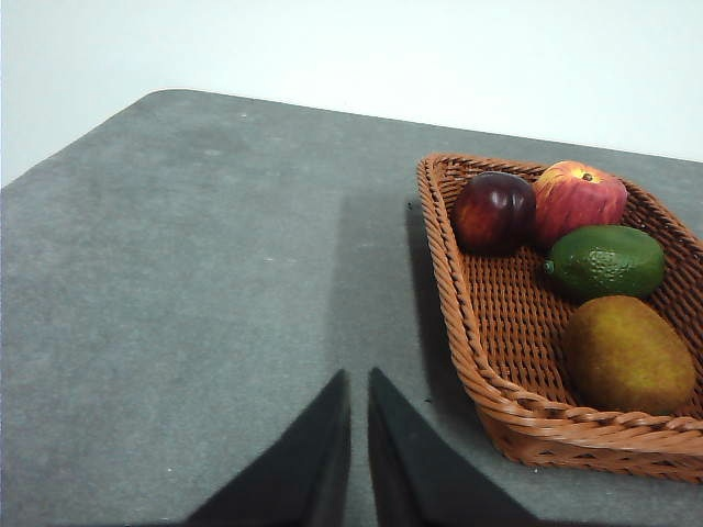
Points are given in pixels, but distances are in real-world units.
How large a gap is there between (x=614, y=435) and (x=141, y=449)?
199 mm

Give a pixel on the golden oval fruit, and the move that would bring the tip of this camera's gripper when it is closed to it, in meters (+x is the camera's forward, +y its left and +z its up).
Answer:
(628, 354), offset (0.128, -0.133, -0.015)

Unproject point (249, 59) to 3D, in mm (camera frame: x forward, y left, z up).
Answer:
(662, 146, 270)

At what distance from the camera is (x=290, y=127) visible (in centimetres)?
61.8

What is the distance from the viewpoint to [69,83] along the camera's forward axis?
0.668 meters

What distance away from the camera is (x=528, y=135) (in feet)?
2.359

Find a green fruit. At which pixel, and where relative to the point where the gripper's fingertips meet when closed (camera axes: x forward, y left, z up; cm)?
[606, 260], offset (20.5, -16.0, 3.2)

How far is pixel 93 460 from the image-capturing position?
0.216 meters

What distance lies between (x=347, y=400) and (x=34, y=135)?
77.6 centimetres

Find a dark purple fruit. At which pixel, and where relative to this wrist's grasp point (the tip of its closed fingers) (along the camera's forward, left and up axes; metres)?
(494, 212), offset (0.242, -0.098, 0.068)

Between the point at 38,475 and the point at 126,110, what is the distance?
1.621ft

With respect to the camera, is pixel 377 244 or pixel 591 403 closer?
pixel 591 403

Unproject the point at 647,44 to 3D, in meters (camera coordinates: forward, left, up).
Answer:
(0.646, -0.371, 0.284)

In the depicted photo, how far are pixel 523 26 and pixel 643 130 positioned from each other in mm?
236

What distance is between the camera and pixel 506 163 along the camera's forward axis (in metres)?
0.431

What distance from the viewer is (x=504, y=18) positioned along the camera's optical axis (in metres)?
0.632

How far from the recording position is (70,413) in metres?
0.235

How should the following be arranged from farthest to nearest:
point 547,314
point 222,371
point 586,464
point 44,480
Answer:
point 547,314
point 222,371
point 586,464
point 44,480

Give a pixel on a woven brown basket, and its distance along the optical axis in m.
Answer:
(472,363), 0.213 m

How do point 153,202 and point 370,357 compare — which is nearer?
point 370,357

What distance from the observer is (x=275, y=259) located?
0.366 metres
